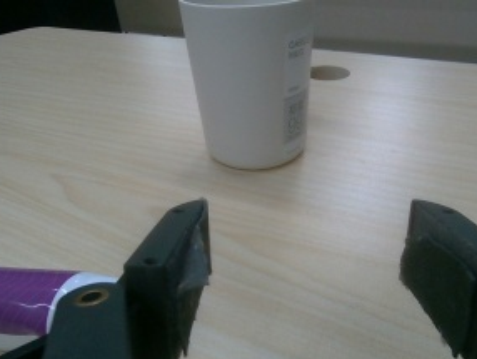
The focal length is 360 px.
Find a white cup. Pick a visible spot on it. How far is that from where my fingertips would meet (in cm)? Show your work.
Where the fingertips would meet: at (303, 222), depth ≈ 11.2 cm
White cup: at (249, 35), depth ≈ 18.0 cm
Forward = object depth - fingertip depth = 18.0 - 11.2 = 6.8 cm
Right of the fingertips ≈ -2.1 cm
Down from the fingertips ≈ -8.8 cm
Straight-line distance = √(forward² + right² + down²) = √(6.8² + (-2.1)² + (-8.8)²) = 11.3 cm
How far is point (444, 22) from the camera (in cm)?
132.8
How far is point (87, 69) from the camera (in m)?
0.422
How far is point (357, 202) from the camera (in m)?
0.208
